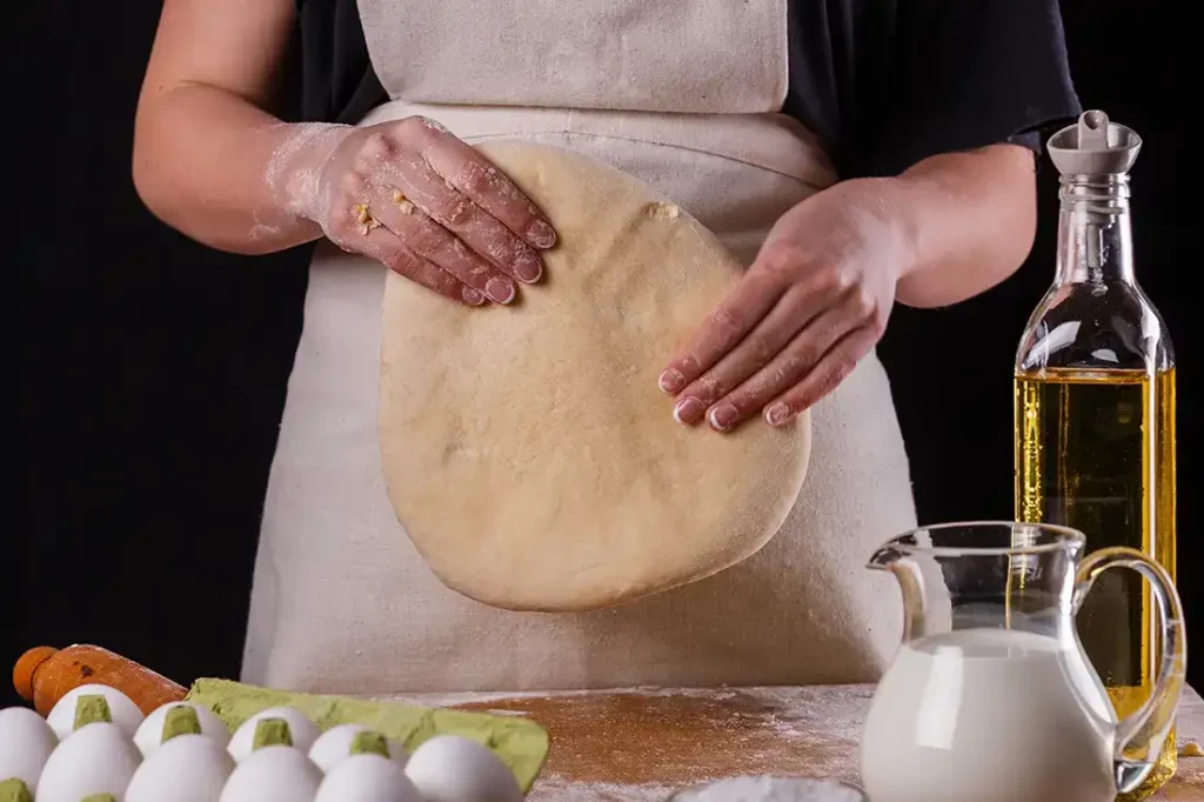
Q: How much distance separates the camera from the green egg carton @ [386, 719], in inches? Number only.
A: 43
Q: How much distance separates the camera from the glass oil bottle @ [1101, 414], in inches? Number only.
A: 45
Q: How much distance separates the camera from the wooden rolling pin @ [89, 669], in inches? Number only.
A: 48
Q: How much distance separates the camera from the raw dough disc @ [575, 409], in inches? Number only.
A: 52
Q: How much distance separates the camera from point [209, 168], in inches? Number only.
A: 59
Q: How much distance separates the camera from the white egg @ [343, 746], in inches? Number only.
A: 40
